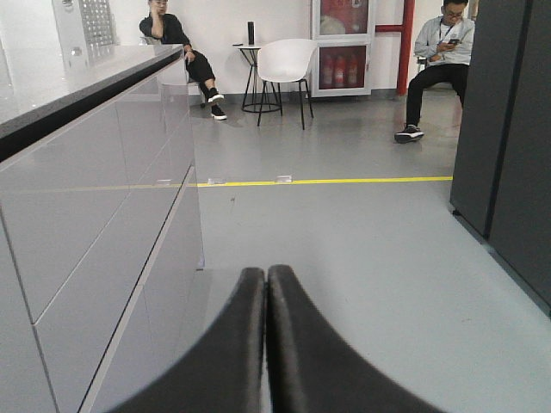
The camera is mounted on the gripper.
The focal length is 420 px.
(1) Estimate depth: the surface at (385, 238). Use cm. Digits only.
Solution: 209.4
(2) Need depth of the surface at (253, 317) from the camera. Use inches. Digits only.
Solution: 3.5
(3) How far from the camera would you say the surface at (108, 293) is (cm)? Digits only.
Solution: 73.1
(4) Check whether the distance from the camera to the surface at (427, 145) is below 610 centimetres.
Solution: yes
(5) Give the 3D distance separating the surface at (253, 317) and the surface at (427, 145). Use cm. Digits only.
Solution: 351.0
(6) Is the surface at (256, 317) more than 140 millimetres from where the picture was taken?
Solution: no
